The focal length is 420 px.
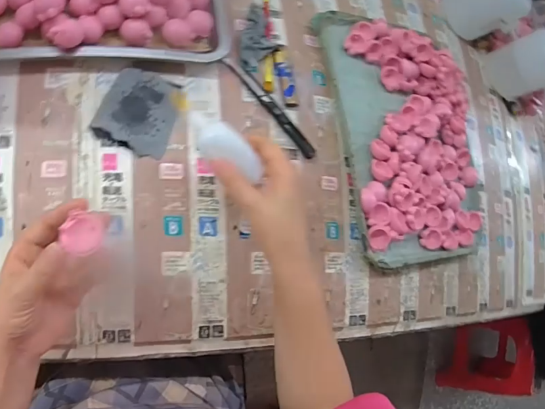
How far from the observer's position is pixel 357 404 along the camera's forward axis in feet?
1.157

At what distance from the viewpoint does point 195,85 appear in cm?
44.8

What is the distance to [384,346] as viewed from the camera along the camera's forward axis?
1.489 metres

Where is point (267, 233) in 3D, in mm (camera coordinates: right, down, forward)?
(-4, 25, 359)

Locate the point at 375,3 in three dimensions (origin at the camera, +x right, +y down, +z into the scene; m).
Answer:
(0.187, -0.322, 0.609)

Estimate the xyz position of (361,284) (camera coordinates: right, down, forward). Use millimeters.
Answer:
(114, 94, 508)

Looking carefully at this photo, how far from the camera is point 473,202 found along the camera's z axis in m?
0.629

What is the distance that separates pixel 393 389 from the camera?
1.500m

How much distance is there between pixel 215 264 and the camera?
0.420 meters

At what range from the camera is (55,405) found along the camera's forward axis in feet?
1.142

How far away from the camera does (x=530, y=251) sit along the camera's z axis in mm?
729

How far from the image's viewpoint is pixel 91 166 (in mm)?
373
